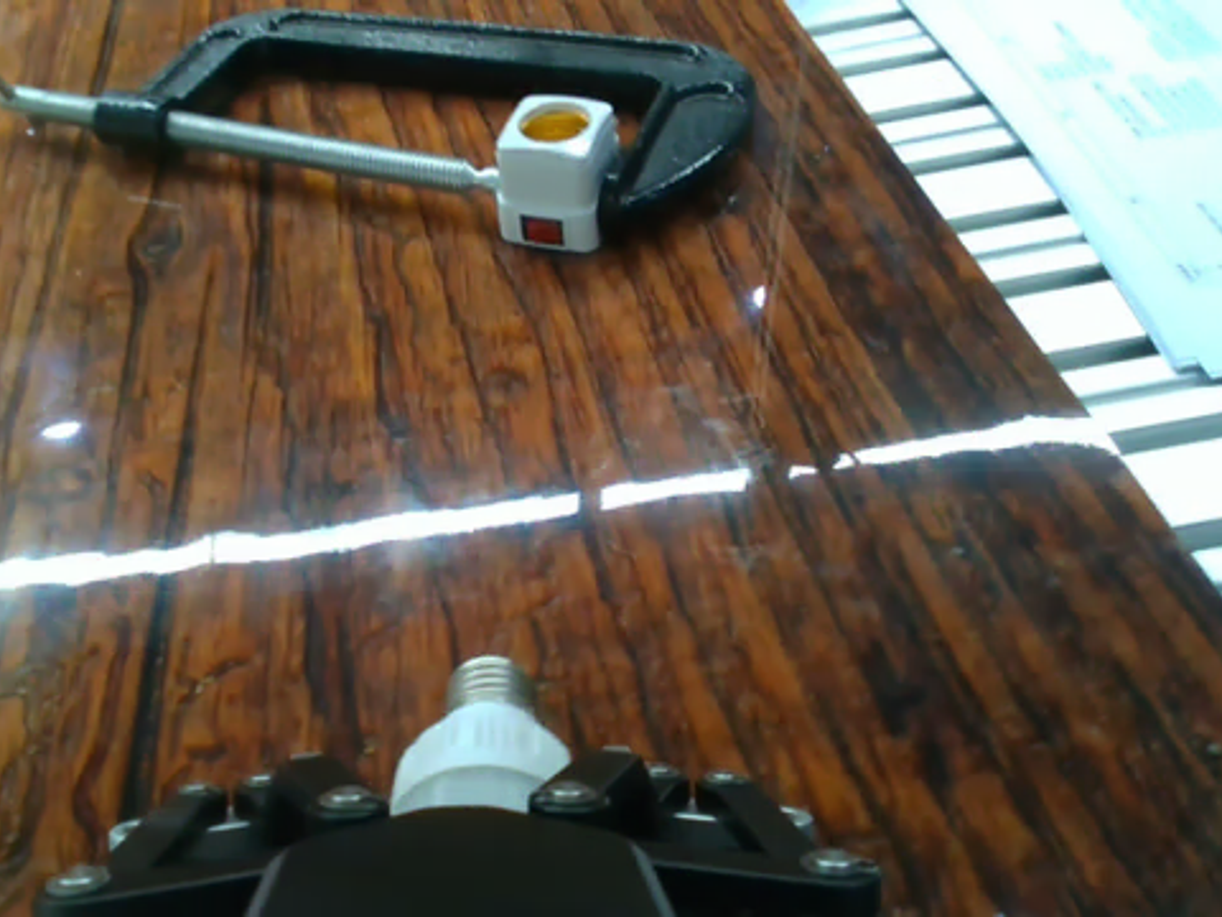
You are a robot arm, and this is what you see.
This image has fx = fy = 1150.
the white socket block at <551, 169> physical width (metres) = 0.04
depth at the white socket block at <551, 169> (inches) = 18
